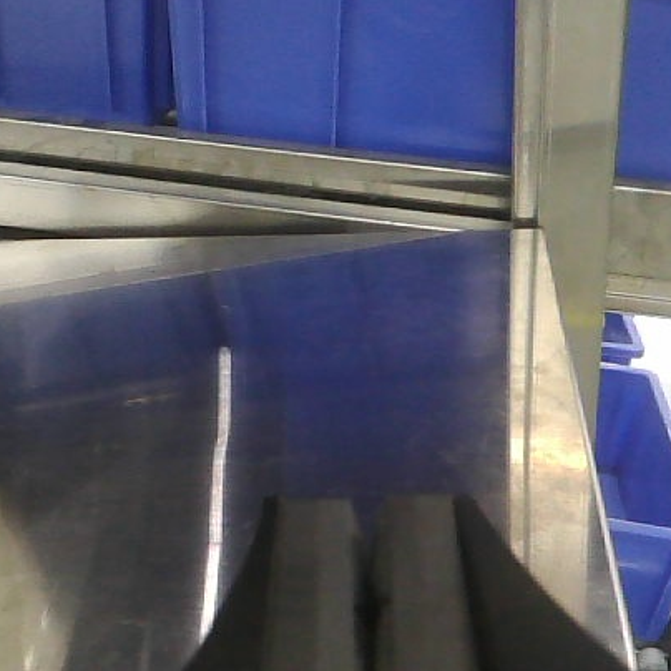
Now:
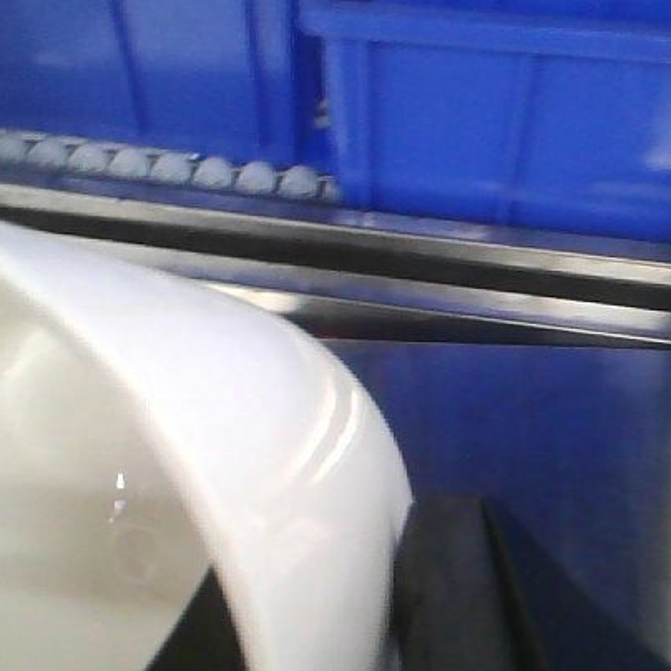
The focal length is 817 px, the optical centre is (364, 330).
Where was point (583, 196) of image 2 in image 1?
[404, 115]
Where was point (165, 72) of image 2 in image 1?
[22, 21]
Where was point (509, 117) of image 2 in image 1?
[332, 29]
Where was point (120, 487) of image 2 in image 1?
out of view
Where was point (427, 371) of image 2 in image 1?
[253, 252]
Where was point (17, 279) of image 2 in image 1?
out of view
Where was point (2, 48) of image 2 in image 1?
out of view
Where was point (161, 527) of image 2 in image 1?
out of view
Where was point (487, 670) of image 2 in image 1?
on the gripper
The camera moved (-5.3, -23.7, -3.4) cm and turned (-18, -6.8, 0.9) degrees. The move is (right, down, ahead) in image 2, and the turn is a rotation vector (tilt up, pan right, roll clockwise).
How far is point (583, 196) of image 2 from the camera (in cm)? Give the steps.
Match in image 1: (404, 115)
Lens distortion: small
Corrected for the turn = (404, 115) rotated by (18, 6.8, -0.9) degrees = (510, -203)
Parallax in y = -203 - 196 = -399 px
Pixels from centre = -203 - 330 = -533 px
Depth = (focal length * move down - pixels from centre * move ahead) / parallax = (817 * (-23.7) - (-533) * (-3.4)) / (-399) = (-19362.9 - 1812.2) / (-399) = -21175.1 / (-399) = 53.1 cm
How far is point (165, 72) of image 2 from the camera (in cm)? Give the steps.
Match in image 1: (22, 21)
Lens distortion: small
Corrected for the turn = (22, 21) rotated by (18, 6.8, -0.9) degrees = (71, -294)
Parallax in y = -294 - 72 = -366 px
Pixels from centre = -294 - 330 = -624 px
Depth = (focal length * move down - pixels from centre * move ahead) / parallax = (817 * (-23.7) - (-624) * (-3.4)) / (-366) = (-19362.9 - 2121.6) / (-366) = -21484.5 / (-366) = 58.7 cm
